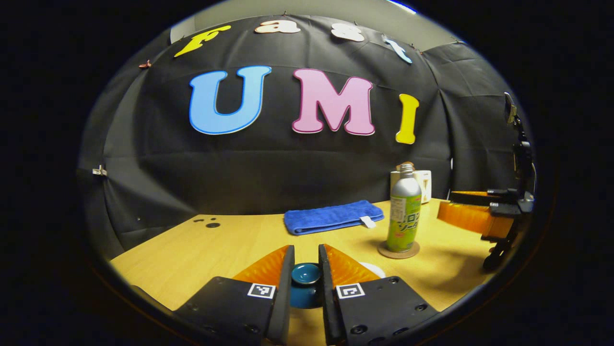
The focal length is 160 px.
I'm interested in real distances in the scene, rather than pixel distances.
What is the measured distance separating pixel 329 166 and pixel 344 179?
0.330 ft

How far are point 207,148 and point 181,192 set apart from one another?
0.852 ft

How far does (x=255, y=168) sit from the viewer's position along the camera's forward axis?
55.6 cm

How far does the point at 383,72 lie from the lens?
542 mm

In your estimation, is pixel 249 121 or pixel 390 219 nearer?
pixel 390 219

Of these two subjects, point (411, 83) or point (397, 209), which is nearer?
point (397, 209)

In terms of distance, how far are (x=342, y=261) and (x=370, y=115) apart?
2.230 ft

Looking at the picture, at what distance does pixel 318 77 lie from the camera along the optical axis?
19.72 inches

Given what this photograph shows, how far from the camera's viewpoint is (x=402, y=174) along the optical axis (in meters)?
0.25

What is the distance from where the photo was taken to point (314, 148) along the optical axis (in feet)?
1.93

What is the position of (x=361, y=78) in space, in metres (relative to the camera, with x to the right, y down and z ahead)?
(0.257, -0.520, 0.534)

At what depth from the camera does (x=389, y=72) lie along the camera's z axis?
0.55 meters

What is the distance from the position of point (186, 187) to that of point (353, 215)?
0.67 meters

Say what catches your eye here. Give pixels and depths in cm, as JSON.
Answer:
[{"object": "bottle", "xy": [404, 216], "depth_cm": 22.8}, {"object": "teacup lid", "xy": [306, 275], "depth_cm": 9.8}, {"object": "wooden table", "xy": [201, 249], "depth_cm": 27.3}, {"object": "folded blue towel", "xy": [331, 216], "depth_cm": 50.1}]

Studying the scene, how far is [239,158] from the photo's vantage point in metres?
0.53

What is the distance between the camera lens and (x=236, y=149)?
1.701ft

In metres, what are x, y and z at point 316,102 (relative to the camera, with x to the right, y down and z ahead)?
(0.044, -0.331, 0.533)

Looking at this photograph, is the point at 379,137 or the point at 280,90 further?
the point at 379,137
